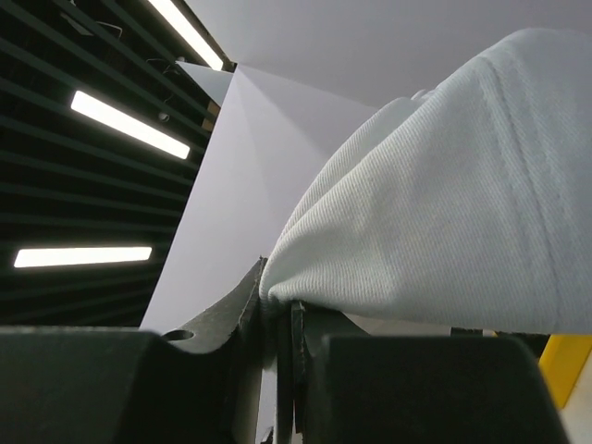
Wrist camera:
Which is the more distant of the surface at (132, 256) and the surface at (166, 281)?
The surface at (132, 256).
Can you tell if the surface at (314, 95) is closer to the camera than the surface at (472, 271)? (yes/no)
no
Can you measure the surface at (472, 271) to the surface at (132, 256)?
They're about 3.204 m apart.
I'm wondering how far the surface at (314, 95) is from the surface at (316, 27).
About 0.310 m, straight-line.
